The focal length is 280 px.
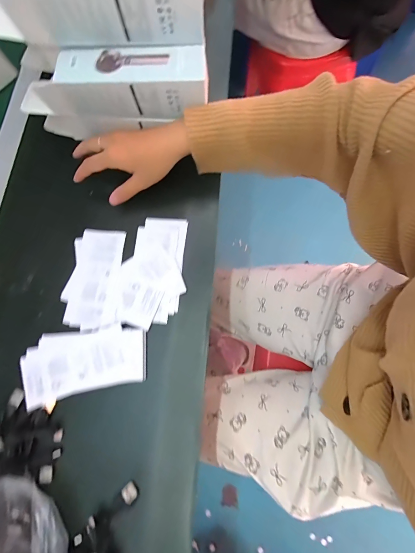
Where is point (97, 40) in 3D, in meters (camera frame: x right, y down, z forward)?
(-0.118, -0.254, 0.285)

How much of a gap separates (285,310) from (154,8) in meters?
0.447

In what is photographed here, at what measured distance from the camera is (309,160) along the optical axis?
34.8 centimetres

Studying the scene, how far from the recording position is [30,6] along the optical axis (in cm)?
25.3

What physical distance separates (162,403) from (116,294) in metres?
0.143

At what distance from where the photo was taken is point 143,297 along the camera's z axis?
36.2 centimetres

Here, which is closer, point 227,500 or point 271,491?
point 271,491

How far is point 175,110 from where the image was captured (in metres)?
0.324

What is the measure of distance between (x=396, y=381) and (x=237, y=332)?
32.4cm

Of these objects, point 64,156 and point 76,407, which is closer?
point 76,407

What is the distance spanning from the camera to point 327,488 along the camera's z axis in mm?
417

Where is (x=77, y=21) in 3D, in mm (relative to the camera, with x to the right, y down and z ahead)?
(-130, -258, 266)

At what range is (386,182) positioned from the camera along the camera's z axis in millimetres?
297

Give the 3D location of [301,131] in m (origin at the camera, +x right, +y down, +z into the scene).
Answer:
(0.107, -0.165, 0.299)

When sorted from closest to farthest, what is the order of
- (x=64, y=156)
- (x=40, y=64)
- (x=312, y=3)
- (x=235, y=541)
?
(x=40, y=64) → (x=64, y=156) → (x=312, y=3) → (x=235, y=541)

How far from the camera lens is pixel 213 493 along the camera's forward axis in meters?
1.008

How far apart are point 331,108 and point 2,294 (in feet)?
1.483

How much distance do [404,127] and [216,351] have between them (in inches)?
23.41

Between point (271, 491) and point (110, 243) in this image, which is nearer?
point (110, 243)

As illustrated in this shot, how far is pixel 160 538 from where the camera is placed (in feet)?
1.067

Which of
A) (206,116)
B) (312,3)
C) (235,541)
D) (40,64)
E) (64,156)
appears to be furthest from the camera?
(235,541)

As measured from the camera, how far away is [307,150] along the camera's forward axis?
0.326m

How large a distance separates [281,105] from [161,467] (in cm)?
42.7
